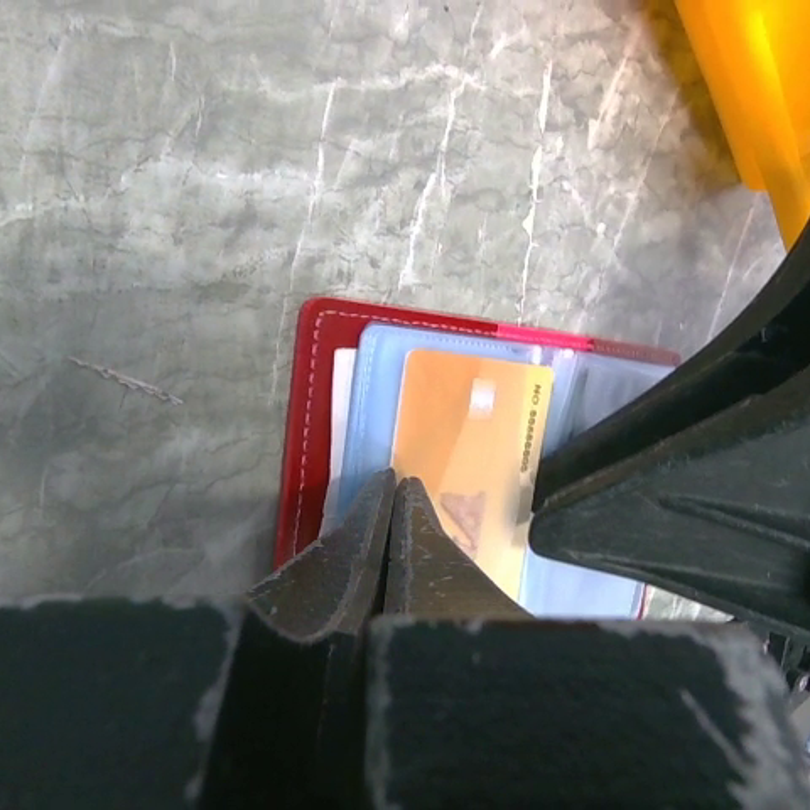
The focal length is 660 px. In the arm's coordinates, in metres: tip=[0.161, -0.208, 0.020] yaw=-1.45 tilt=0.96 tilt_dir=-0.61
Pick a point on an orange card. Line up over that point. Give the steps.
Orange card: at (468, 437)
Where the gripper would land: (363, 474)
Gap right in the picture ~ 0.029 m
Gap up in the picture ~ 0.005 m
Picture right, in the arm's axes = (cos(yaw), sin(yaw)) = (cos(-1.45), sin(-1.45)) = (0.121, -0.993)
Picture up, in the arm's axes = (-sin(yaw), cos(yaw)) = (0.993, 0.121)
Move = gap right * picture right + gap up * picture up = 0.029 * (0.121, -0.993) + 0.005 * (0.993, 0.121) = (0.008, -0.028) m
Target = tip + move = (0.161, -0.208) + (0.008, -0.028) = (0.169, -0.236) m
Distance to move = sqrt(0.008**2 + (-0.028)**2) = 0.029 m
Lined up before the move (within 0.02 m)? 0.029 >= 0.02, so no
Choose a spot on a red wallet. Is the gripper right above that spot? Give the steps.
Red wallet: at (316, 405)
Where the gripper would land: (363, 474)
Gap right in the picture ~ -0.013 m
Gap up in the picture ~ 0.019 m
Picture right, in the arm's axes = (cos(yaw), sin(yaw)) = (cos(-1.45), sin(-1.45)) = (0.121, -0.993)
Picture up, in the arm's axes = (-sin(yaw), cos(yaw)) = (0.993, 0.121)
Move = gap right * picture right + gap up * picture up = -0.013 * (0.121, -0.993) + 0.019 * (0.993, 0.121) = (0.017, 0.015) m
Target = tip + move = (0.161, -0.208) + (0.017, 0.015) = (0.178, -0.193) m
Distance to move = sqrt(0.017**2 + 0.015**2) = 0.023 m
Lined up (within 0.02 m)? 0.023 >= 0.02, so no
